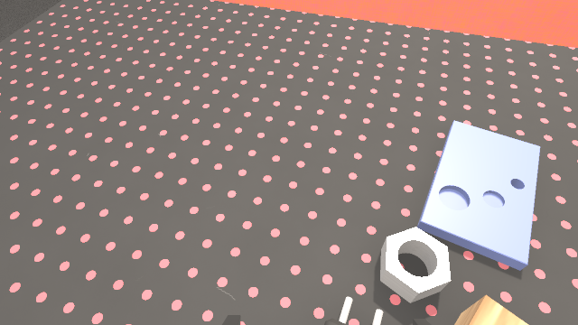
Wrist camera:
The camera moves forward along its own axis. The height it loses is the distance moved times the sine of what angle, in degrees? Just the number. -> 52
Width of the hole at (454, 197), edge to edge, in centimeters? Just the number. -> 2.2
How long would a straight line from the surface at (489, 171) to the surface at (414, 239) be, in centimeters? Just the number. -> 9.7
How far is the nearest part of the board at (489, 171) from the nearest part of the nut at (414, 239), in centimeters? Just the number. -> 1.2
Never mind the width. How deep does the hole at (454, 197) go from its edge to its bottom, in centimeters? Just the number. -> 0.5
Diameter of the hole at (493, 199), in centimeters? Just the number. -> 1.5
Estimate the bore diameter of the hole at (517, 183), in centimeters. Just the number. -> 1.0
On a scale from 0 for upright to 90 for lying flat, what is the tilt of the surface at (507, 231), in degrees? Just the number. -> 90
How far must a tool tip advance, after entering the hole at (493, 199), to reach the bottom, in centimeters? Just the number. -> 0.3
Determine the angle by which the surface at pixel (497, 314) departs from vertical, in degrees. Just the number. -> 90
